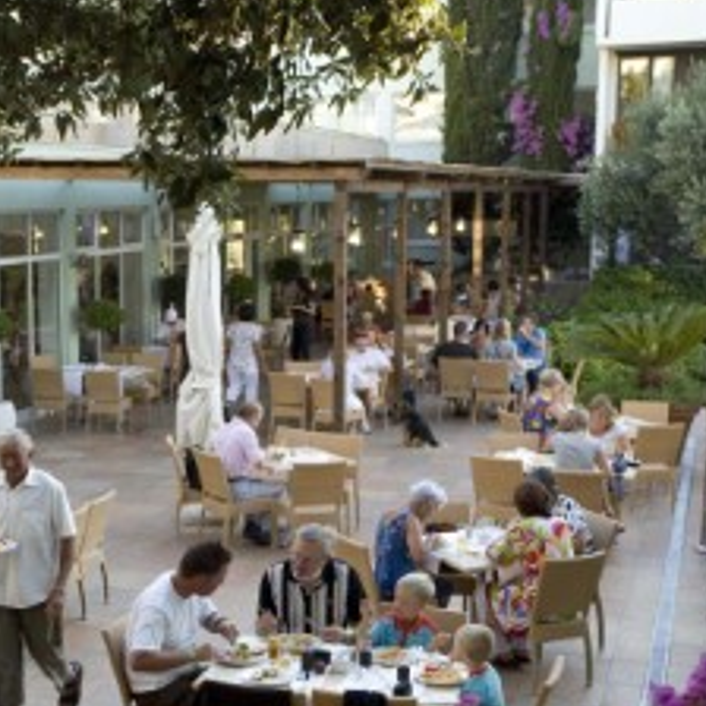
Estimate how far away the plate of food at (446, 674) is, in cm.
731.6
